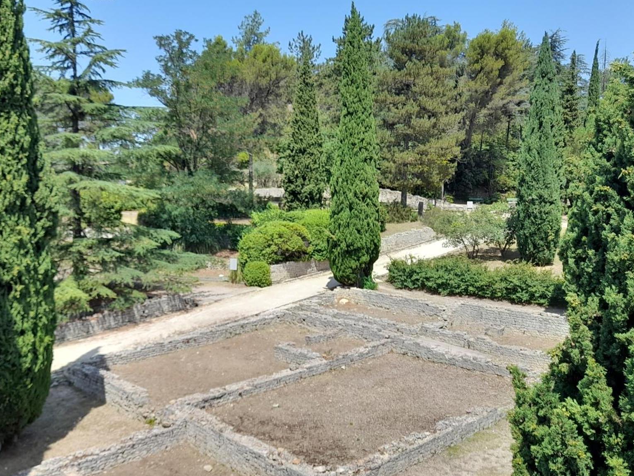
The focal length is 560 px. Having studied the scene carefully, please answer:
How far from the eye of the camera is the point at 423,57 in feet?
120

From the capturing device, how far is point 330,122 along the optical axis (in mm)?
41395

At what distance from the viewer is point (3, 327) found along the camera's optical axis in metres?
8.98

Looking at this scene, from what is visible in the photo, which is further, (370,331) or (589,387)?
(370,331)

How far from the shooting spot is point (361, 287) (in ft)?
70.8

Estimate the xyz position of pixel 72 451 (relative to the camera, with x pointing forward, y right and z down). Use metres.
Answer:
(9.90, -4.48, 3.91)

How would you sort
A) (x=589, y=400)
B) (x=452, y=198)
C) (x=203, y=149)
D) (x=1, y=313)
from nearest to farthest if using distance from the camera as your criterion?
(x=589, y=400)
(x=1, y=313)
(x=203, y=149)
(x=452, y=198)

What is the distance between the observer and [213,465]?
9.40 meters

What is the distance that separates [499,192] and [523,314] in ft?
97.6

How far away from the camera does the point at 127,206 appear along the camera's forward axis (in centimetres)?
2149

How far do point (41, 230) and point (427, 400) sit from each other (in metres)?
8.41

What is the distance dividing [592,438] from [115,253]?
1583 cm

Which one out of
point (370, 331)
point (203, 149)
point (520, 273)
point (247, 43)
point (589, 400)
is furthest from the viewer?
point (247, 43)

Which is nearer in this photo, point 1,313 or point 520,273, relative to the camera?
point 1,313

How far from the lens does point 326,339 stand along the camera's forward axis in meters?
16.3

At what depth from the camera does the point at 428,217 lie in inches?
1380

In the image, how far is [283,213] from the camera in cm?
2801

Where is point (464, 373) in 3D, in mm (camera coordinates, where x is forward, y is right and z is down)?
(13706, 3627, 3337)

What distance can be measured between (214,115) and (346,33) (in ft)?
30.6

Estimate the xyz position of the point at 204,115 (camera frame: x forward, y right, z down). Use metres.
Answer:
(27.92, -5.63, -6.10)

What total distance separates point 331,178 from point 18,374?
543 inches

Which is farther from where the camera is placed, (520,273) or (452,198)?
(452,198)

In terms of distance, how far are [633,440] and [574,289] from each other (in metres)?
1.34
